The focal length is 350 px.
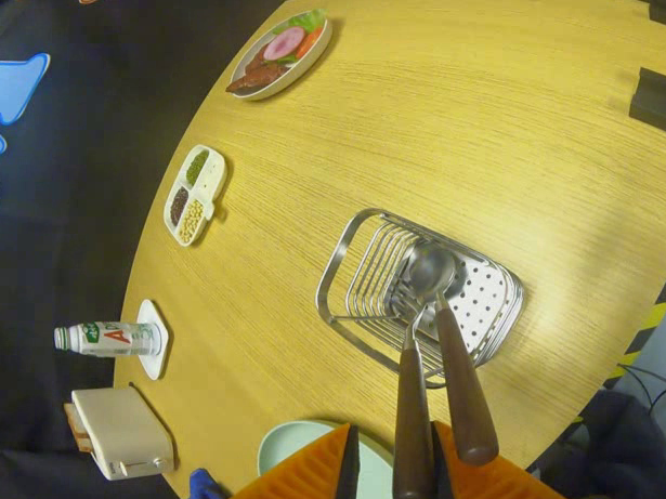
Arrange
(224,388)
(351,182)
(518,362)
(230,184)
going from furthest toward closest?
(230,184) > (224,388) > (351,182) > (518,362)

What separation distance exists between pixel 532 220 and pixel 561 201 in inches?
1.11

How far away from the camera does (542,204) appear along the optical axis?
0.229 m

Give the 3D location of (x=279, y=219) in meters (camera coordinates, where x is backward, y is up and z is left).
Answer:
(-0.418, 0.042, 0.063)

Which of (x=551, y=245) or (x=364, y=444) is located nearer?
(x=551, y=245)

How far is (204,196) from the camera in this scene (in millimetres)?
538

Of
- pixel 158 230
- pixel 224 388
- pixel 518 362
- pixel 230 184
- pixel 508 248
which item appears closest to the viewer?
pixel 518 362

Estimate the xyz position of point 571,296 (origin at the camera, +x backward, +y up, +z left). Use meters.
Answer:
(-0.199, -0.032, -0.160)

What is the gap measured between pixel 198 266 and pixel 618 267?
0.528 m

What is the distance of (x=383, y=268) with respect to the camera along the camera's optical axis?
0.990 feet

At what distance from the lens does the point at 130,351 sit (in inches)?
20.72

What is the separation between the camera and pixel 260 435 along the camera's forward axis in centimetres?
36.8

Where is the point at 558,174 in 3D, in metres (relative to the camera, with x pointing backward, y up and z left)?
(-0.224, 0.071, -0.165)

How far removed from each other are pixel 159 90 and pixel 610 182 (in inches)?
31.06

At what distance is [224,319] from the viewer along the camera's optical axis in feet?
1.484

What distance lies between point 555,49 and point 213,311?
547 mm

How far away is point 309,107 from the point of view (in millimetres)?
442

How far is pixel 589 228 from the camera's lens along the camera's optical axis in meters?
0.200

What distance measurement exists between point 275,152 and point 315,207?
141 millimetres

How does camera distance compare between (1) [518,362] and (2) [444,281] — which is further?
(2) [444,281]

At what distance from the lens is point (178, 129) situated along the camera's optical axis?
0.700 m

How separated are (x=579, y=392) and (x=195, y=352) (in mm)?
497

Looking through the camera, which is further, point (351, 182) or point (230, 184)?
point (230, 184)
